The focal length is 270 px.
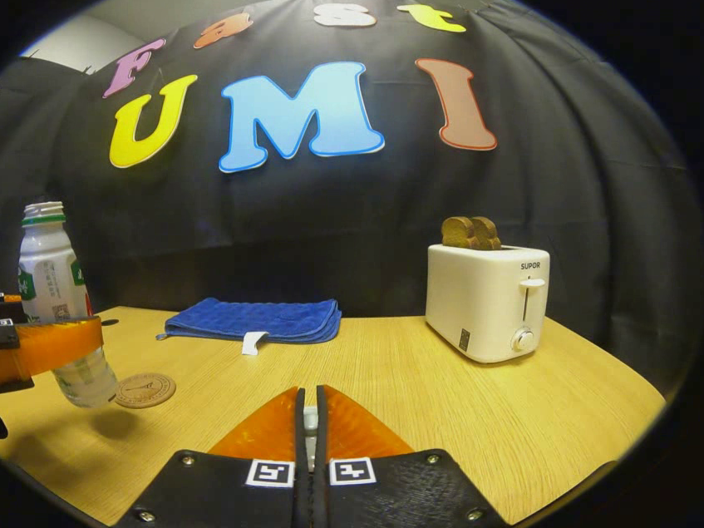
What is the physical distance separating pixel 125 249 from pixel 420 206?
716 millimetres

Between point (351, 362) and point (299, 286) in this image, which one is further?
point (299, 286)

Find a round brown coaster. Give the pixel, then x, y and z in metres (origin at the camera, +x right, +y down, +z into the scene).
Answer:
(145,388), at (-0.234, 0.166, 0.205)

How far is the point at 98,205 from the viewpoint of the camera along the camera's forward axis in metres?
0.460

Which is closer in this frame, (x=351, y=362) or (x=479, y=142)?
(x=351, y=362)

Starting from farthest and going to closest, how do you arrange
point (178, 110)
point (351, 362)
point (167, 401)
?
1. point (178, 110)
2. point (351, 362)
3. point (167, 401)

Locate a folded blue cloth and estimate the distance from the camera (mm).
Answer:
(256, 318), 455 mm

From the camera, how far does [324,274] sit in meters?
0.530

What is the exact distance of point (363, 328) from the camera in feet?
1.582

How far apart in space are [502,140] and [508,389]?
58.9cm

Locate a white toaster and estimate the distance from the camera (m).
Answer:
(487, 301), 0.283 m

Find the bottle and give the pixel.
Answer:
(51, 277)

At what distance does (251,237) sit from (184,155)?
281 millimetres

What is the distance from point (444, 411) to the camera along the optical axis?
20.7 centimetres

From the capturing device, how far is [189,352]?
331 millimetres

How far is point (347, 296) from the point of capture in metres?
0.539

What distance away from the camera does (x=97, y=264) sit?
0.462 meters

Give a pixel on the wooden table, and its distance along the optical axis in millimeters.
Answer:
[434,402], 225 millimeters

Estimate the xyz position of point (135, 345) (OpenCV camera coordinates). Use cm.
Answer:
(-37.1, 16.1, 32.5)

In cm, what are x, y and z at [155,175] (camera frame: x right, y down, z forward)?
(-44.8, -25.0, 46.7)

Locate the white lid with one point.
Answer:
(310, 419)

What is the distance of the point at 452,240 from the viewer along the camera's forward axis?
1.334 feet

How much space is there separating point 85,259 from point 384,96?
2.903ft
